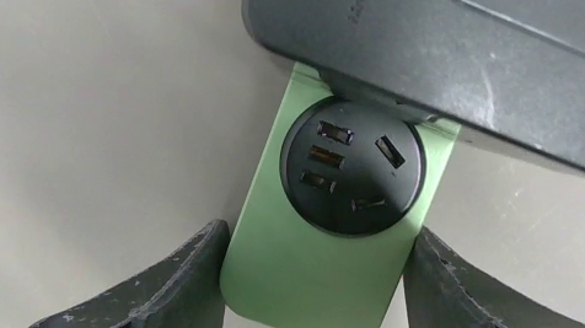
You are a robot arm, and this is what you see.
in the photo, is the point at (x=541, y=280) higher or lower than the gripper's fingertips lower
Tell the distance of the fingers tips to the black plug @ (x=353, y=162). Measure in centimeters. 3.7 cm
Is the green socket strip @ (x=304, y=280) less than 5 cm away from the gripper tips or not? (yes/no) yes
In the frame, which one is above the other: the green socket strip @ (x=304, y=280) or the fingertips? the fingertips
